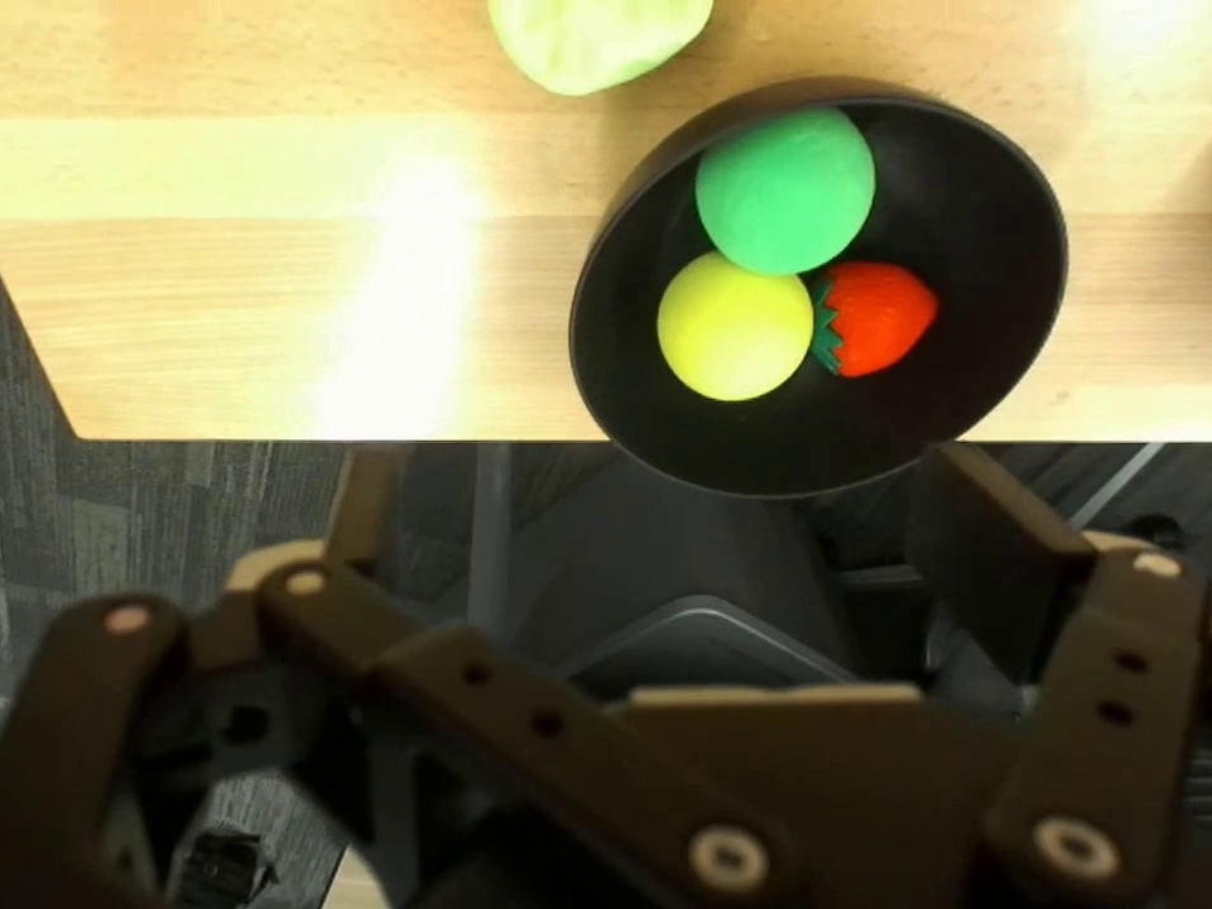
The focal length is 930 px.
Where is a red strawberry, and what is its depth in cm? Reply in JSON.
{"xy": [883, 318], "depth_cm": 35.0}
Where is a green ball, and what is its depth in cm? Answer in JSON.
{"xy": [785, 188], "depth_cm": 29.5}
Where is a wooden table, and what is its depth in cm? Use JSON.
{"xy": [178, 279], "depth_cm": 39.6}
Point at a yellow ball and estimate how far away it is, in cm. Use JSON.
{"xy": [734, 328], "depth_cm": 33.6}
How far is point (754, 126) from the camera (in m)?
0.277
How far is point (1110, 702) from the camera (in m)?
0.084
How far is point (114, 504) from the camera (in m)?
1.550
